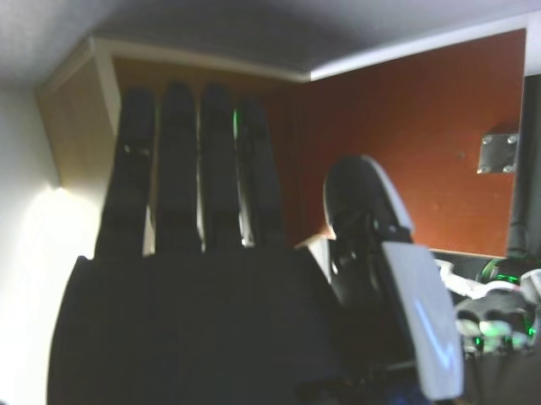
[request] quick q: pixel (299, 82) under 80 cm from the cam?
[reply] Yes
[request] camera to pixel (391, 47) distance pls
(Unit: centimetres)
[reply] 31.0 cm
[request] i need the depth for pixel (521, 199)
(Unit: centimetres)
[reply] 62.6 cm
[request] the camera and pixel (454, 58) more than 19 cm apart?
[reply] Yes
